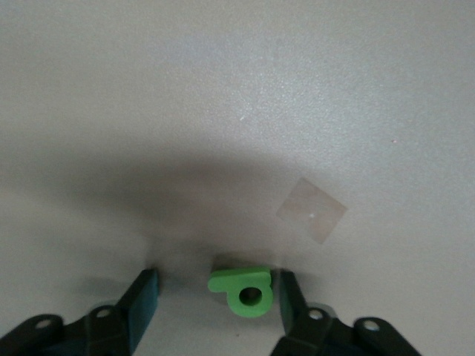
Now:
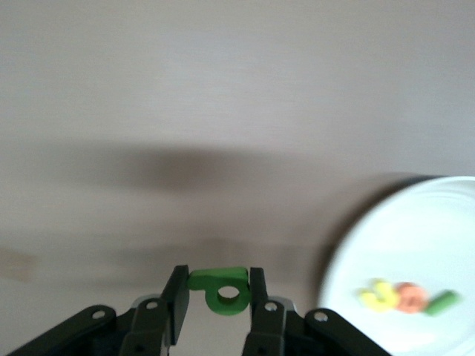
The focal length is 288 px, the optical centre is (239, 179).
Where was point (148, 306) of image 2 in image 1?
on the gripper
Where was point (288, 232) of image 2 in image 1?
out of view
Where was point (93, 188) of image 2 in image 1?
[456, 133]
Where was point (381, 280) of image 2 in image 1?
out of view
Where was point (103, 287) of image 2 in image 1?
[412, 276]
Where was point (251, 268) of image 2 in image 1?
on the gripper
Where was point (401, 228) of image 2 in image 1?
out of view
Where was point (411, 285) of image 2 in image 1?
out of view
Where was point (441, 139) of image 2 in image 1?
out of view
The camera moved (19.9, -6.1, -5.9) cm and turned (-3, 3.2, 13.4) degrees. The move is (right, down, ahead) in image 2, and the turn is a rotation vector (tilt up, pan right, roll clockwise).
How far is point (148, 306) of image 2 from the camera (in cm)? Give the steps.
In image 1: it moves with the camera, so can't triangulate
Depth ≈ 11.6 cm
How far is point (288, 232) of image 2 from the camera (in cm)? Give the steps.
In image 1: out of view, so can't triangulate
Depth ≈ 22.7 cm
